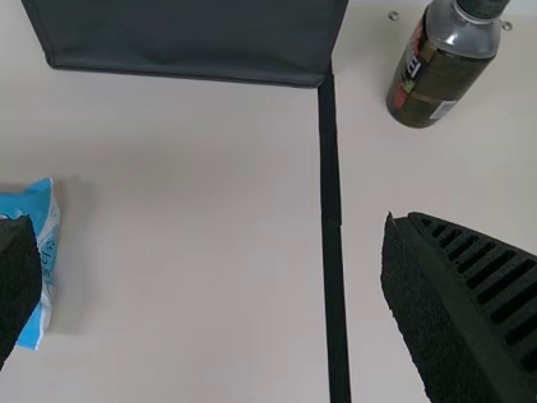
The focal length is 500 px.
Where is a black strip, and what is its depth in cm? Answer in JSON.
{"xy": [329, 162], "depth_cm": 50.4}
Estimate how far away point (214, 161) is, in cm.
49.6
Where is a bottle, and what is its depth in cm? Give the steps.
Position in the image: (452, 47)
Edges: (416, 29), (485, 66)
Size in pixels = √((485 - 416)² + (66 - 29)²) = 78 px
True size ≈ 6.8 cm
Distance = focal length · true size / size in pixels = 500 · 6.8 / 78 = 43.6 cm
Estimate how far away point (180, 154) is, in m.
0.50
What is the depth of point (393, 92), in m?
0.52
